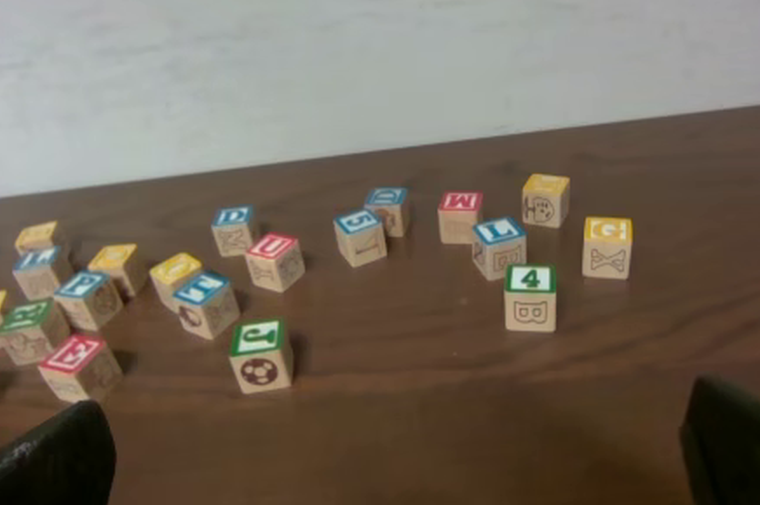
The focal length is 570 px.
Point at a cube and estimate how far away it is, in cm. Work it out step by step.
Pixel: (81, 370)
Endpoints: (56, 395), (109, 349)
Span in the image = √((109 - 56)² + (395 - 349)²) = 70 px
True span ≈ 4.1 cm
Distance = focal length × true span / span in the image = 570 × 4.1 / 70 = 33.4 cm
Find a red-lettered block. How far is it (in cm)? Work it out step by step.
Pixel: (274, 256)
Endpoints: (267, 234), (282, 289)
Span in the image = √((282 - 267)² + (289 - 234)²) = 57 px
True span ≈ 4.4 cm
Distance = focal length × true span / span in the image = 570 × 4.4 / 57 = 44.0 cm
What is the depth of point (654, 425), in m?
0.28
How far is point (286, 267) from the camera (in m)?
0.42
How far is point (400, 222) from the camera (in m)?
0.46
